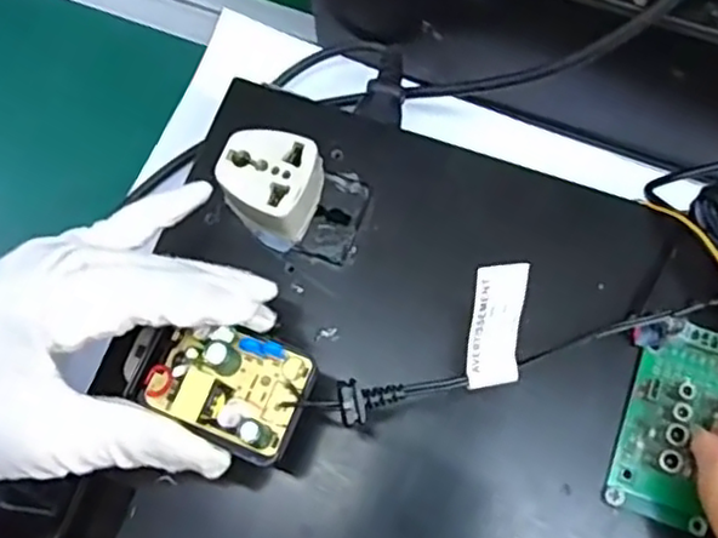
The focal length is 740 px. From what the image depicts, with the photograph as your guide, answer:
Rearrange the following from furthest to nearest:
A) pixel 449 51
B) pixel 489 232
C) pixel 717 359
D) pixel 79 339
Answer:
pixel 449 51 > pixel 489 232 > pixel 717 359 > pixel 79 339

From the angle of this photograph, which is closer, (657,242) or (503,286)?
(503,286)

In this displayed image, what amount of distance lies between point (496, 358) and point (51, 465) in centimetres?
15.5

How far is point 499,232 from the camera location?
338mm

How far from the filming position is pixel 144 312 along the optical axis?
0.235m

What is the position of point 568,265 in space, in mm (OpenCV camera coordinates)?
(94, -1, 331)

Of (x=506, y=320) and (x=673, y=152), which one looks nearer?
(x=506, y=320)

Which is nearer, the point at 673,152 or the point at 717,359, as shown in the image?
the point at 717,359

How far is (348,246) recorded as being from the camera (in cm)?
32.3

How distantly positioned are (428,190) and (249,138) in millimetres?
87

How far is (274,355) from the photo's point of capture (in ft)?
0.823

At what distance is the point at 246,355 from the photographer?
0.256 meters

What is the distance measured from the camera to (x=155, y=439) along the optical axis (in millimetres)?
246

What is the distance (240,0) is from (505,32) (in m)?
0.166

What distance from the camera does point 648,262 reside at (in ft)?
1.061

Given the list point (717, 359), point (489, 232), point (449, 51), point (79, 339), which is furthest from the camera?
point (449, 51)

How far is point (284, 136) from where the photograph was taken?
306mm

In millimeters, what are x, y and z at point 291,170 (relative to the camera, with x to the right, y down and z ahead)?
(-28, -40, 302)

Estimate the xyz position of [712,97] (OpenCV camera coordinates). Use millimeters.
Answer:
(167, -81, 349)

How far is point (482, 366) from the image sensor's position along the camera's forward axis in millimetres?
257

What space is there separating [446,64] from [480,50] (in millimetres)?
19

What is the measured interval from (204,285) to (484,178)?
0.505 feet

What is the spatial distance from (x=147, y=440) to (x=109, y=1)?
30.9cm
